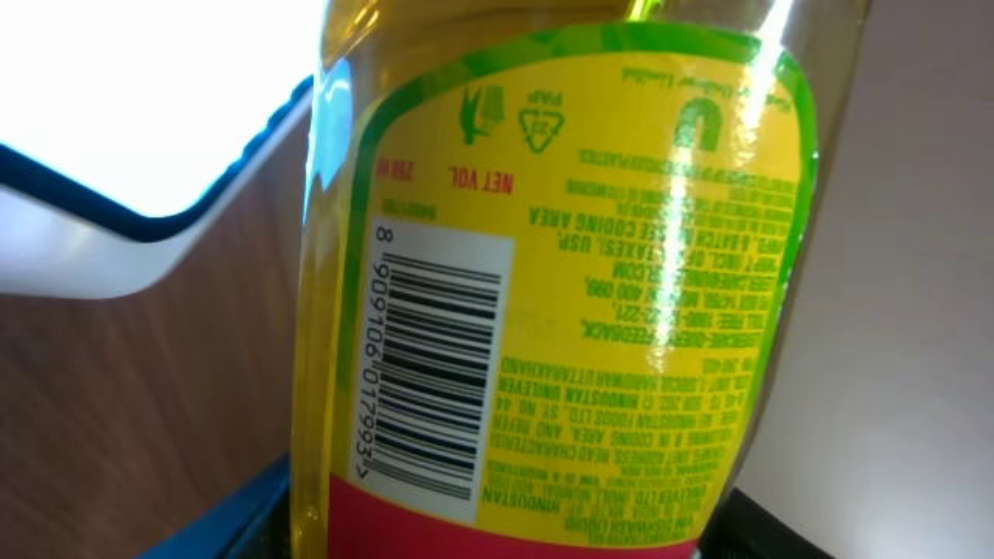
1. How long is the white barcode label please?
32 mm.
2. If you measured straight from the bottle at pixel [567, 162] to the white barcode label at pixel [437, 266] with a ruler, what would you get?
17 mm.
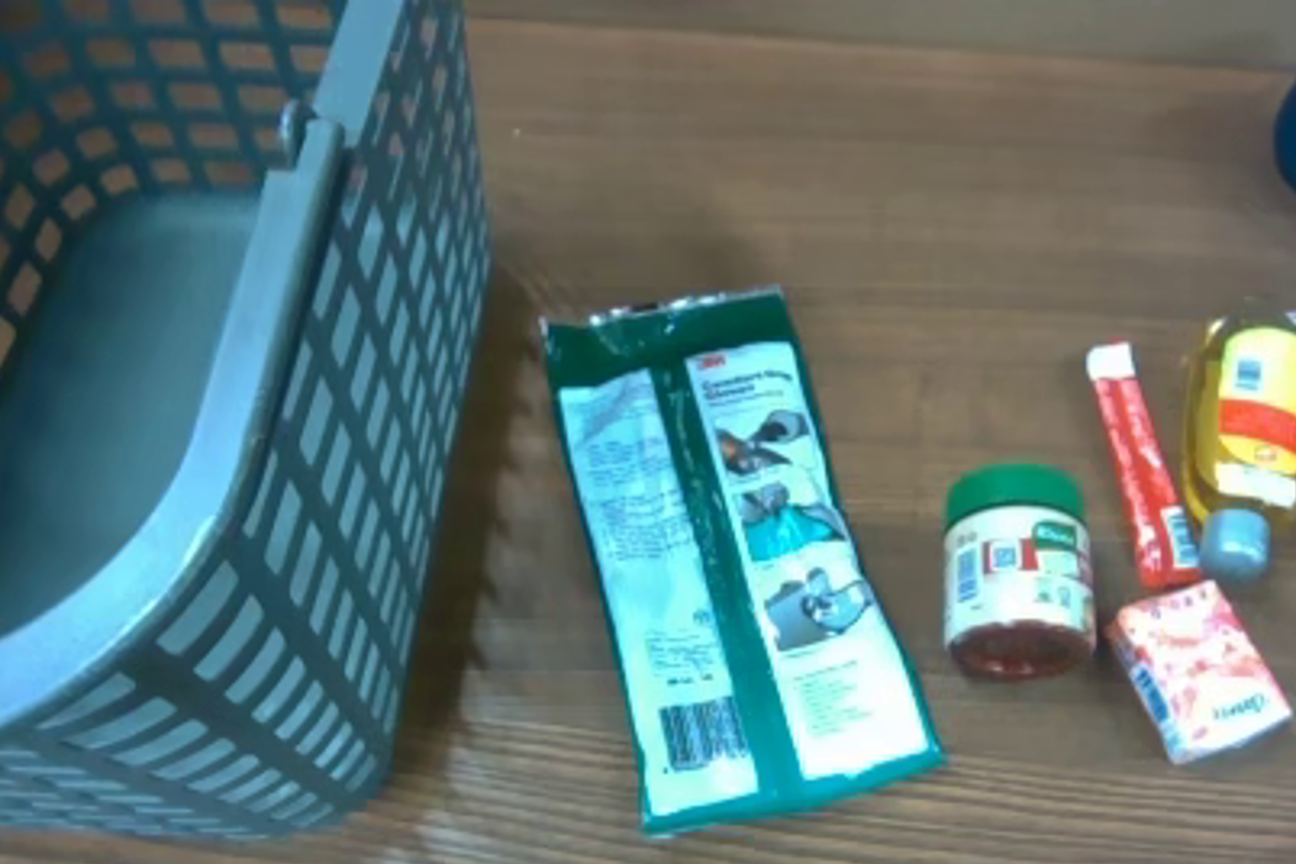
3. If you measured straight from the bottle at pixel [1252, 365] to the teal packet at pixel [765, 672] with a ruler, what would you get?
301 mm.
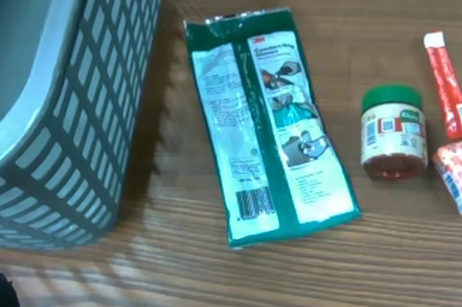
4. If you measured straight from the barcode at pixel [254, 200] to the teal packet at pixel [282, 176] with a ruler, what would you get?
40 mm.
